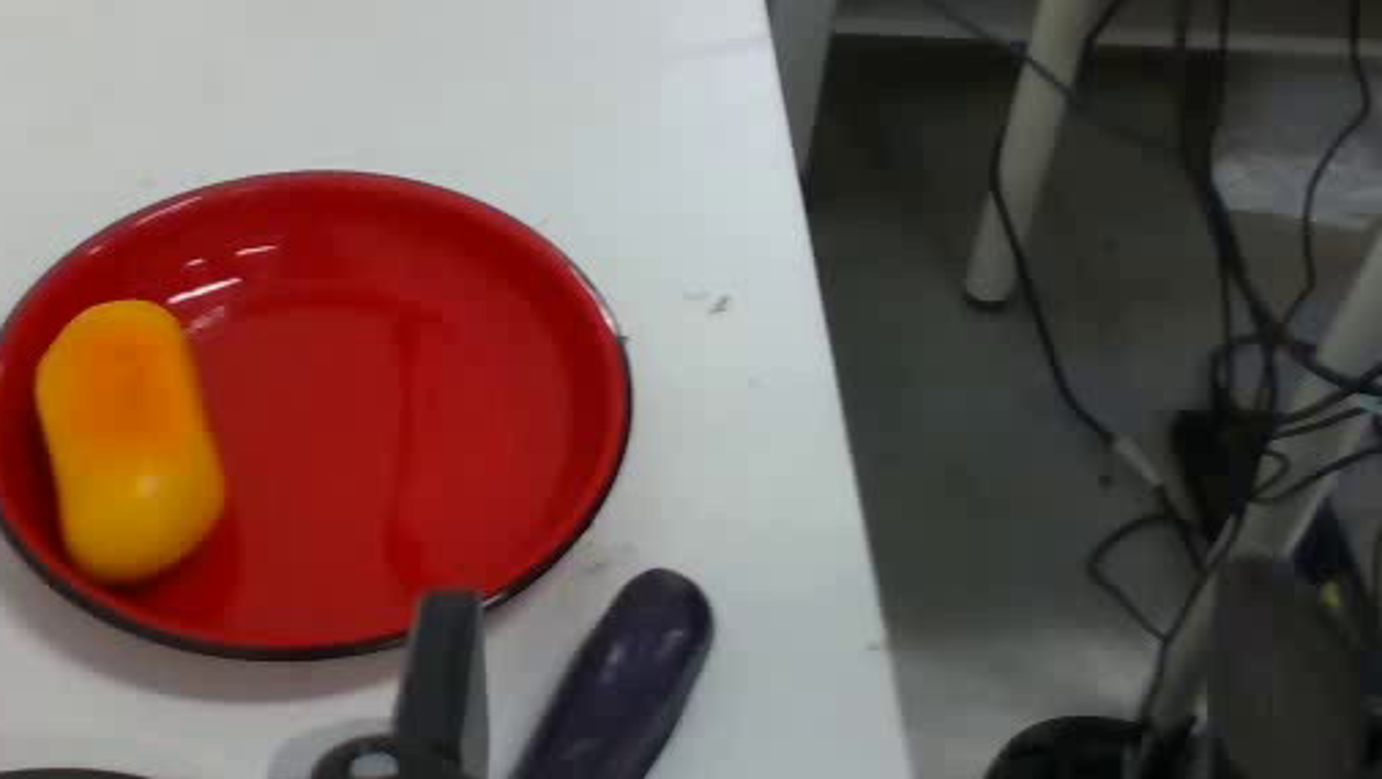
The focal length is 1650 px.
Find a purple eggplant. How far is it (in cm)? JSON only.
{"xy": [618, 690], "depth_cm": 53.5}
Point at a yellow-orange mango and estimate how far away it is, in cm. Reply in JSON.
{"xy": [129, 441], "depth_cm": 57.7}
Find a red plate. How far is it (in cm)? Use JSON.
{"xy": [413, 405], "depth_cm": 64.9}
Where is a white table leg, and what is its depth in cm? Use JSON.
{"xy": [1055, 34], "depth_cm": 130.0}
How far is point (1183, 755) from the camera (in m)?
0.934
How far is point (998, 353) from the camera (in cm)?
148.7
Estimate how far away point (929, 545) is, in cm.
134.9
